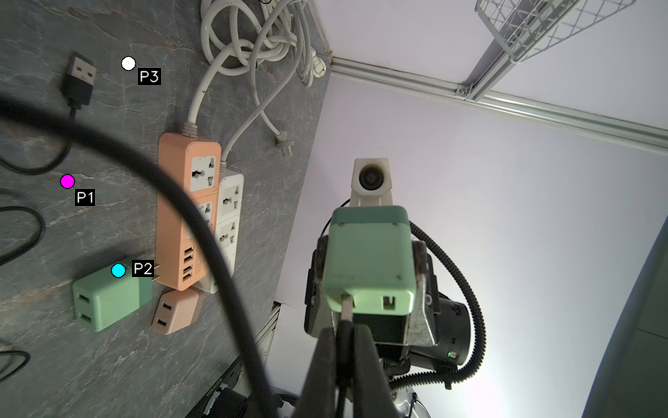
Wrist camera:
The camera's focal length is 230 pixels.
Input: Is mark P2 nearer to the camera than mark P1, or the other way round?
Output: mark P1
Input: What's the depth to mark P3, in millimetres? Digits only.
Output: 184
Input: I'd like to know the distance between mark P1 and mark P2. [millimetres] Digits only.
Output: 79
